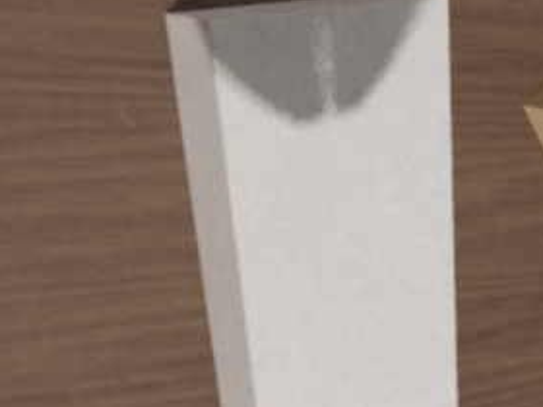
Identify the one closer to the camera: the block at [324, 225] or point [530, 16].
the block at [324, 225]
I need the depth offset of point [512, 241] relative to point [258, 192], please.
0.079 m
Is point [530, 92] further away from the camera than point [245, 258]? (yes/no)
yes
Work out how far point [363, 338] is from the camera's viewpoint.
0.184 m
